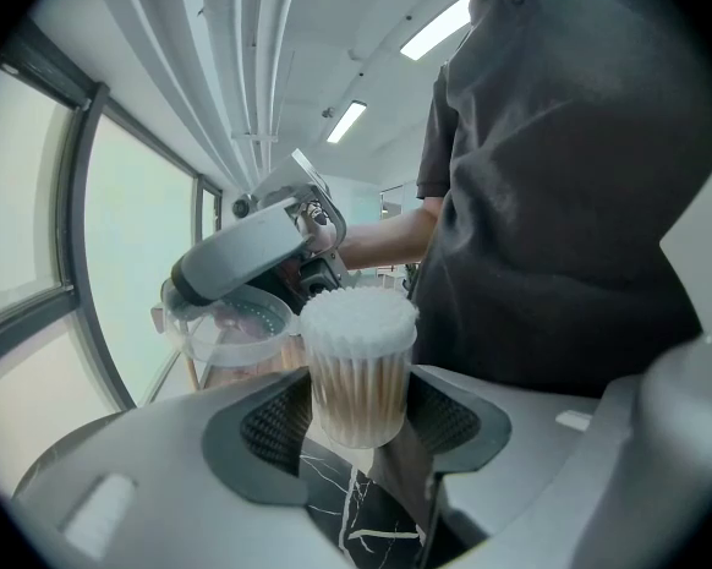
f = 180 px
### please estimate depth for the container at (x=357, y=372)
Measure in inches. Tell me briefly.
The camera sees the container at (x=357, y=372) at a depth of 3in.

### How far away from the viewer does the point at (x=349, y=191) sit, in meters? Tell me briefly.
The z-distance from the camera to the point at (x=349, y=191) is 4.17m.

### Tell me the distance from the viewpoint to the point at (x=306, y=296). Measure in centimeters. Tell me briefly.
Relative to the camera, the point at (x=306, y=296) sits at a depth of 18cm.

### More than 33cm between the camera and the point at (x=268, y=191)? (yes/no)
No

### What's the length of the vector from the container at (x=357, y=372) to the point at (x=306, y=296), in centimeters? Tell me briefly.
The point at (x=306, y=296) lies at a distance from the container at (x=357, y=372) of about 11cm.

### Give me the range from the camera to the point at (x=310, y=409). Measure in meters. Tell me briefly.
Along the camera's viewing axis, the point at (x=310, y=409) is 0.10m out.

